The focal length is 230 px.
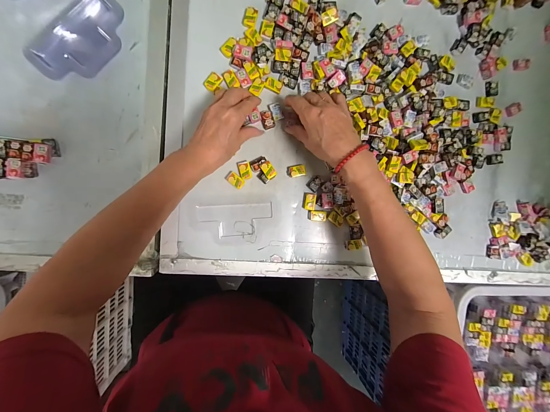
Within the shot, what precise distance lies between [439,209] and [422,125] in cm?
14.7

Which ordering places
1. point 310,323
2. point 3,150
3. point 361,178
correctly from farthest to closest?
1. point 310,323
2. point 3,150
3. point 361,178

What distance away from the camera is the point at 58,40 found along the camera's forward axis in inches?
12.73

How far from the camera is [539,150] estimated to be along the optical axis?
0.444 m

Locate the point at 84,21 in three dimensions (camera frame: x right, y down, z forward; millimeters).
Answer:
(-266, -257, 324)

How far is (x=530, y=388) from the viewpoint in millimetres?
561

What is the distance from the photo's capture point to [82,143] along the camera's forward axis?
1.141 feet

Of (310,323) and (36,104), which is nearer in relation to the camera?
(36,104)

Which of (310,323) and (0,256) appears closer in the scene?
(0,256)

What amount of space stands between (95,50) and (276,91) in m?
0.262

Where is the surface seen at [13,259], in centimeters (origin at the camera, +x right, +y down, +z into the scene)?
(-38.9, 7.9, 34.6)

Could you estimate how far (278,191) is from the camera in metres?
0.380

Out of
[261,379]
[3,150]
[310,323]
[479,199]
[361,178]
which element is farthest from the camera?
[310,323]

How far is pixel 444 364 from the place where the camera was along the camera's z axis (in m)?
0.229

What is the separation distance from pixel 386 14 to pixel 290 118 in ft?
0.799

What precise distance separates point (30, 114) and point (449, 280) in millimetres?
744

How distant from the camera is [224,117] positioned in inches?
11.39

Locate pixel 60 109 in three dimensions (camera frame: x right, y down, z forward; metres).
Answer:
(-0.313, -0.140, 0.340)

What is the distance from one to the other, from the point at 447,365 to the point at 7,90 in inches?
25.57

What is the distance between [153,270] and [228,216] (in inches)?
5.59

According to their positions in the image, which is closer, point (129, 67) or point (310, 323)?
point (129, 67)

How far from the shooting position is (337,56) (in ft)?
1.180

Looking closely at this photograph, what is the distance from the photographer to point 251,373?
233 mm
